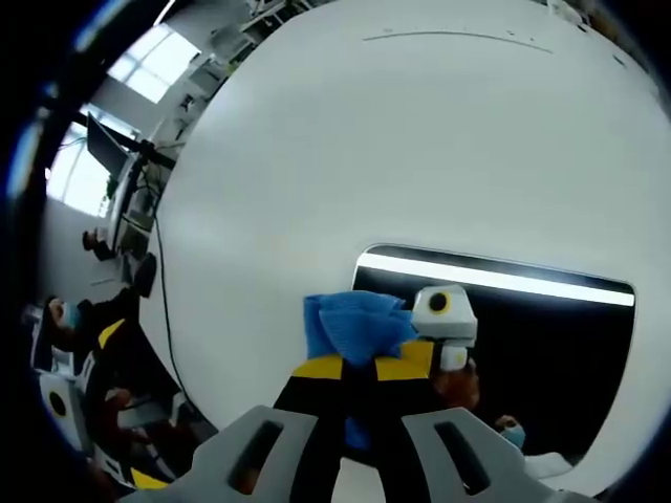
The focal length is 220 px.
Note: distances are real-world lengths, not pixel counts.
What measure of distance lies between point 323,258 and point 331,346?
7.4 cm

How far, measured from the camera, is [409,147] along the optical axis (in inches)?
6.01

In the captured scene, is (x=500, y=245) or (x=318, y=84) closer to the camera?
(x=500, y=245)

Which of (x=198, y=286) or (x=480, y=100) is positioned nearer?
(x=480, y=100)

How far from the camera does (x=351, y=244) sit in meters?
0.154

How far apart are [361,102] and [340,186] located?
4.02 inches

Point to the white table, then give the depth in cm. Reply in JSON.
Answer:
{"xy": [398, 157], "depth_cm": 15.4}

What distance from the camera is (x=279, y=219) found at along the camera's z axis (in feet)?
0.613

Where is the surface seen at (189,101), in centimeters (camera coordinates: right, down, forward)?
(-312.5, -303.6, 265.8)

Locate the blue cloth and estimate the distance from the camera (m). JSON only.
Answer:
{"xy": [351, 323], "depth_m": 0.098}

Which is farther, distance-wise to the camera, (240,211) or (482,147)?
(240,211)

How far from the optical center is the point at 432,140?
14.6cm

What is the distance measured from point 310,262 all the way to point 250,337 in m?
0.091

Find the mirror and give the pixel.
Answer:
(545, 346)

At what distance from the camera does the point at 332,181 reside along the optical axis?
173 mm

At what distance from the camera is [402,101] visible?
0.165 metres

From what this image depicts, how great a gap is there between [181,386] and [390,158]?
38.7 cm

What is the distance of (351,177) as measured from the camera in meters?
0.166

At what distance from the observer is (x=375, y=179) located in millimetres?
158

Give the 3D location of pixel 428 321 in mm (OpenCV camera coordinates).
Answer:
(39, 32, 100)
